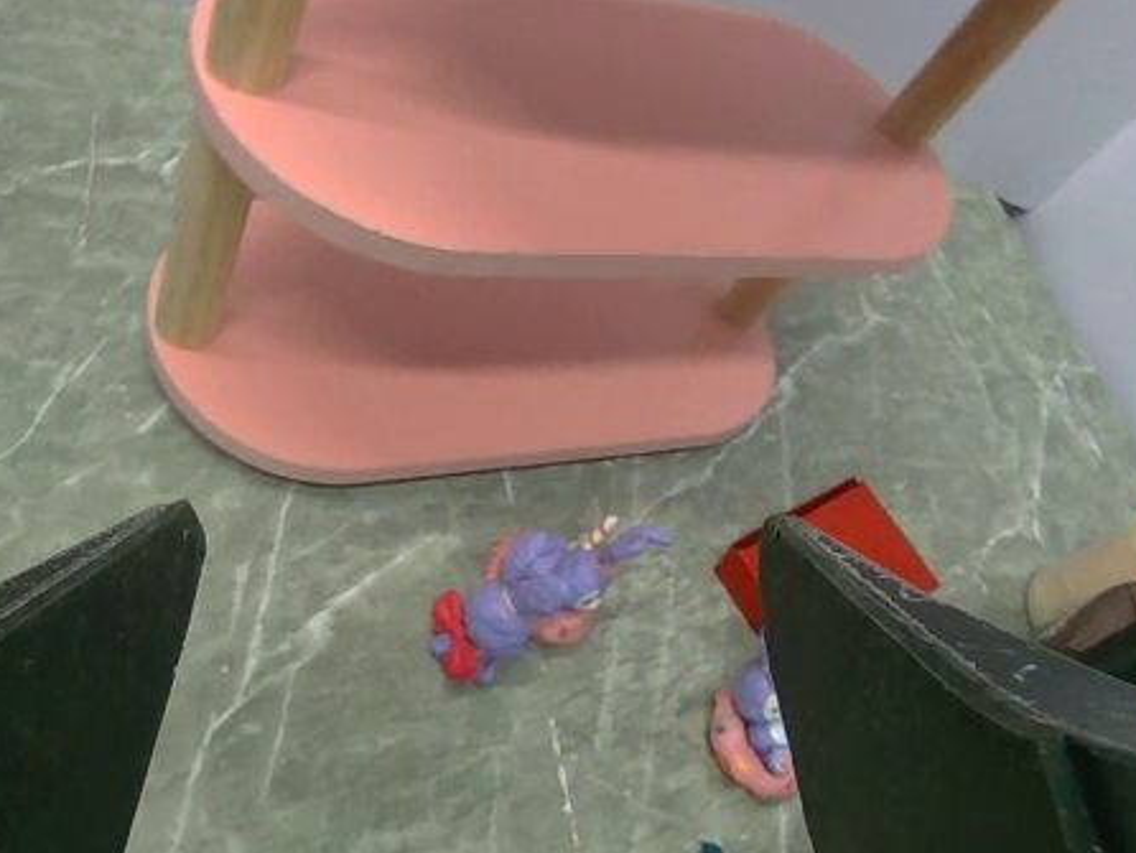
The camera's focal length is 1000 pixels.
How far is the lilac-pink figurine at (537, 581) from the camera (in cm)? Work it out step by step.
True span ≈ 5.9 cm
Endpoints: (503, 544), (584, 632)
Span in pixels = √((584 - 503)² + (632 - 544)²) = 120 px
Depth = focal length × true span / span in pixels = 1000 × 5.9 / 120 = 49.2 cm
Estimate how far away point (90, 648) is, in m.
0.11
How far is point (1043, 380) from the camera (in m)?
0.83
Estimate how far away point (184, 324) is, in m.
0.47
